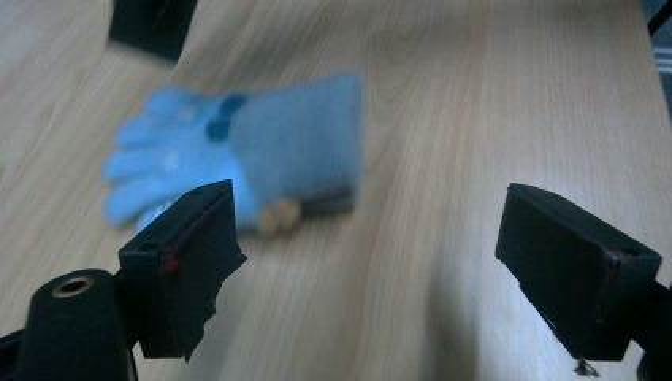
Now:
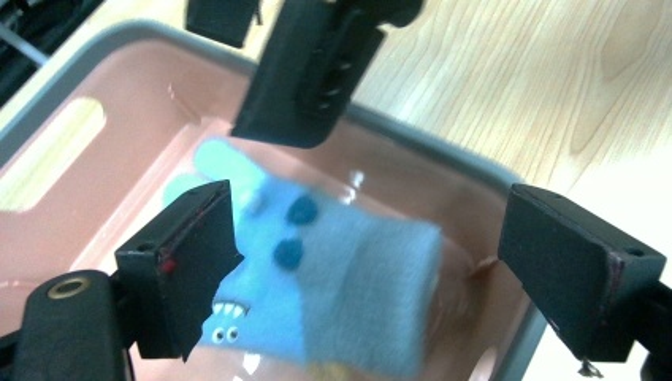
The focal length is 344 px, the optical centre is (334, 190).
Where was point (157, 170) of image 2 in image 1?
out of view
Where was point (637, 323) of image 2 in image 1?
on the gripper
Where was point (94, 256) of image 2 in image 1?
out of view
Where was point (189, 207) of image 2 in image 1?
on the gripper
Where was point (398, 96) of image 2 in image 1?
out of view
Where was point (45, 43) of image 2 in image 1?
out of view
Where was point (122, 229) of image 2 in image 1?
out of view
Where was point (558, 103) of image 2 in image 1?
out of view
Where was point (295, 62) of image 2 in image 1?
moved
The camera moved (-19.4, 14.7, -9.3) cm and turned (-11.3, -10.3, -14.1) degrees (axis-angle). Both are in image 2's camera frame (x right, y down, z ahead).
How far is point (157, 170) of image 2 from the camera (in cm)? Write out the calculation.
Match in image 1: out of view, so can't triangulate
Depth ~ 26.5 cm
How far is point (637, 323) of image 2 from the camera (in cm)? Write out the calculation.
Match in image 1: it moves with the camera, so can't triangulate
Depth ~ 6.5 cm
